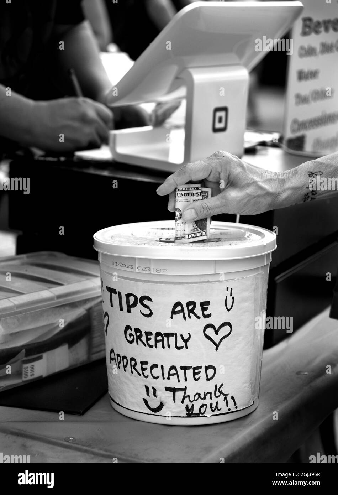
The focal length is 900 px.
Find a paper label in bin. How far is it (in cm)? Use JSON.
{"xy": [182, 346], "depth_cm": 100.6}
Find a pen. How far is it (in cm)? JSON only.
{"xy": [75, 82], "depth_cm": 144.2}
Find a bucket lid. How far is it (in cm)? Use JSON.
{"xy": [200, 250], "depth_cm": 98.9}
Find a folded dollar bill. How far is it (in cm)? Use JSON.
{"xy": [196, 225], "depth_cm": 105.4}
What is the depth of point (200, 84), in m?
1.272
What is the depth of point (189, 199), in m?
1.047
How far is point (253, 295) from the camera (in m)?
1.024
